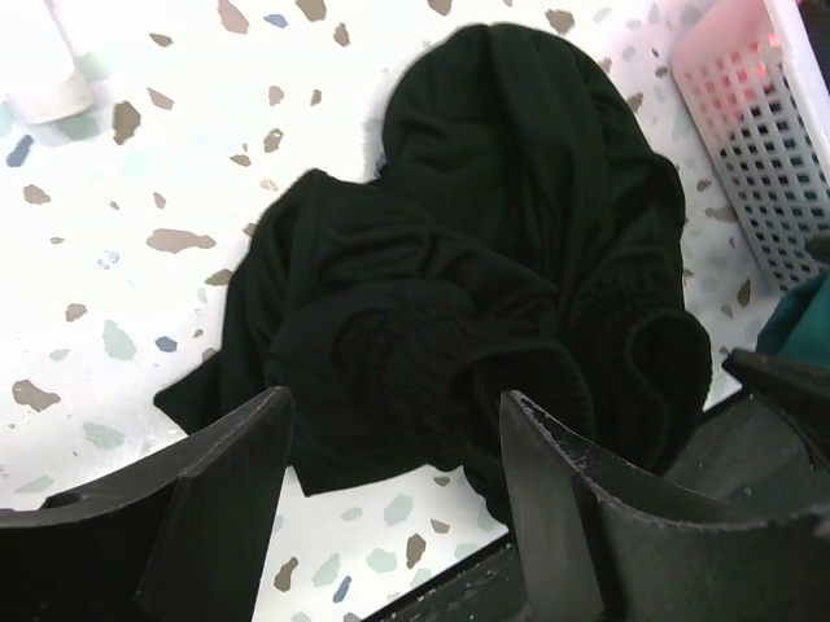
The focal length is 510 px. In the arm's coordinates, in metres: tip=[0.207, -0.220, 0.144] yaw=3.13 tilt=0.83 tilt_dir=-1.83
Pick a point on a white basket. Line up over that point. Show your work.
White basket: at (765, 130)
Spot straight below the gripper: (375, 381)
Gap right in the picture ≈ 0.225 m
Gap up in the picture ≈ 0.123 m
Picture right, in the arm's axes = (cos(yaw), sin(yaw)) = (cos(3.13), sin(3.13)) = (-1.000, 0.012)
Picture up, in the arm's axes = (-sin(yaw), cos(yaw)) = (-0.012, -1.000)
Move = gap right * picture right + gap up * picture up = 0.225 * (-1.000, 0.012) + 0.123 * (-0.012, -1.000) = (-0.226, -0.120) m
Goal = tip + move = (0.207, -0.220) + (-0.226, -0.120) = (-0.019, -0.340) m
Length of the move = sqrt((-0.226)^2 + (-0.120)^2) = 0.256 m
Lined up before the move (within 0.02 m)? 0.256 >= 0.02, so no
